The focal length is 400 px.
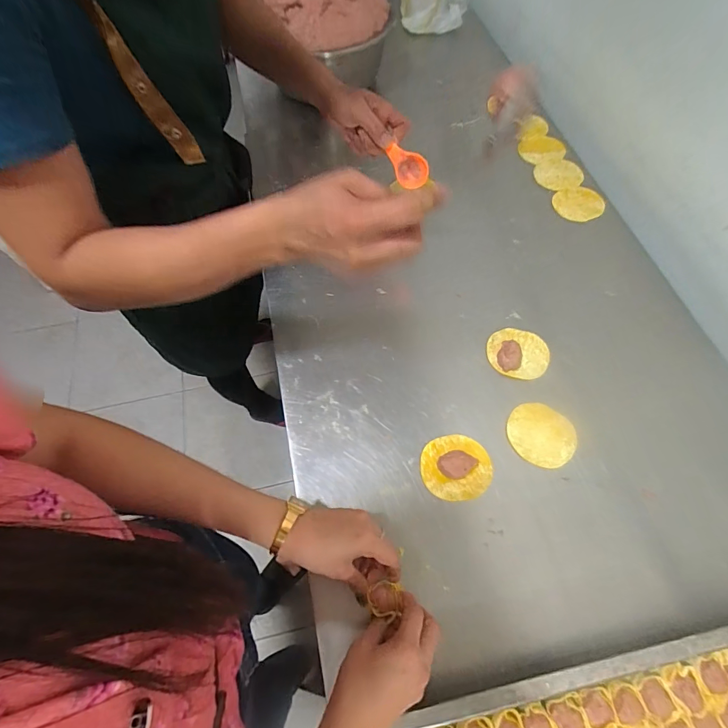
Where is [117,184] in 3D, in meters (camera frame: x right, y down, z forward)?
(-0.288, -0.210, 0.466)

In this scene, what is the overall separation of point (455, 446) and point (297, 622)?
3.003ft

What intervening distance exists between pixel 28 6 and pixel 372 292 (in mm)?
443

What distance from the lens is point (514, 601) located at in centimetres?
43.2

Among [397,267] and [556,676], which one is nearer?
[556,676]

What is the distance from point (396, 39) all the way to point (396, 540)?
0.915m

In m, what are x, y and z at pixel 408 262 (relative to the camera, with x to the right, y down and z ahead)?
(0.067, -0.153, 0.605)

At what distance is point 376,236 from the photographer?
297mm

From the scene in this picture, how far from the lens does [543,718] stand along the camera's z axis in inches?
14.28

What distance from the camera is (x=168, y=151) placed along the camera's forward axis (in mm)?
433

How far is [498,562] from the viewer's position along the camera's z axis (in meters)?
0.448

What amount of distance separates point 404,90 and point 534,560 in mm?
1025

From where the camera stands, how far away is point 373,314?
1.987 ft

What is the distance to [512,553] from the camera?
45.1 cm

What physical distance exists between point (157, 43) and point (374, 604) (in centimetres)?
60.4

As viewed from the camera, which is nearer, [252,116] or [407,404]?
[407,404]

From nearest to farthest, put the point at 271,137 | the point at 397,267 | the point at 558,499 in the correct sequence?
1. the point at 558,499
2. the point at 397,267
3. the point at 271,137

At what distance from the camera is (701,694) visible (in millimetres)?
370

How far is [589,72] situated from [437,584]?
124.2 cm

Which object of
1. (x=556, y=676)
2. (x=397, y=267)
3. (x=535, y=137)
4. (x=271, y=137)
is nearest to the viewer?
(x=556, y=676)

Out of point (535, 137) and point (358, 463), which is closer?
point (358, 463)

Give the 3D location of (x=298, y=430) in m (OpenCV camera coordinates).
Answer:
(-0.085, 0.086, 0.521)

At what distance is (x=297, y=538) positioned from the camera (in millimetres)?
383
